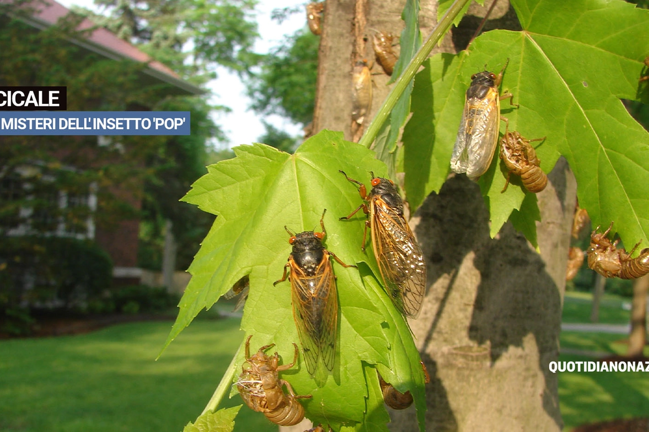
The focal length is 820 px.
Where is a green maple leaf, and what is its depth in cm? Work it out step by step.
Pixel: (264, 260)
Opposite edges: (241, 146), (373, 416)
Apparent size = √((373 − 241)² + (416 − 146)²) = 301 px
True size ≈ 7.6 cm
Depth = focal length × true size ÷ apparent size = 820 × 7.6 ÷ 301 = 20.7 cm
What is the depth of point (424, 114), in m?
0.23
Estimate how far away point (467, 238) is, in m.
0.27
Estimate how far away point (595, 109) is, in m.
0.22
